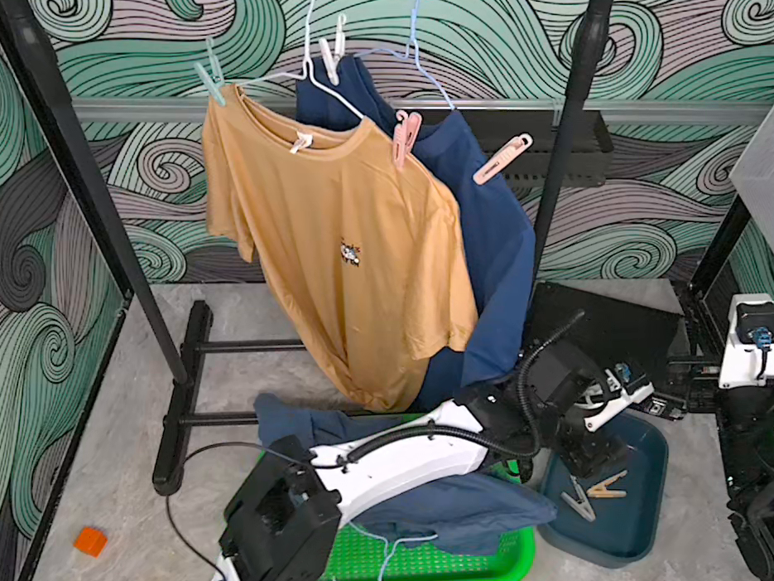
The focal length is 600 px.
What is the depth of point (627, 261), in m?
1.243
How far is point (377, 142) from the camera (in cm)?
63.1
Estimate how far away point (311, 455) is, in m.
0.528
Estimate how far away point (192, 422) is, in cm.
100.9
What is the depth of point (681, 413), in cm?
100.3
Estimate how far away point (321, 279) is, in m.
0.881
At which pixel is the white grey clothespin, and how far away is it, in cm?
(581, 502), 91.8 cm
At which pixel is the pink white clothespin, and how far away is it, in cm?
(494, 164), 59.7 cm
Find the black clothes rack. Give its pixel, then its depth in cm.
(180, 419), 98.8 cm
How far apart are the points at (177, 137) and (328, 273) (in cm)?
41.1
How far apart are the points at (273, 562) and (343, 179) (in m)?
0.418
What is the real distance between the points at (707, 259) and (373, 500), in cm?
98.2
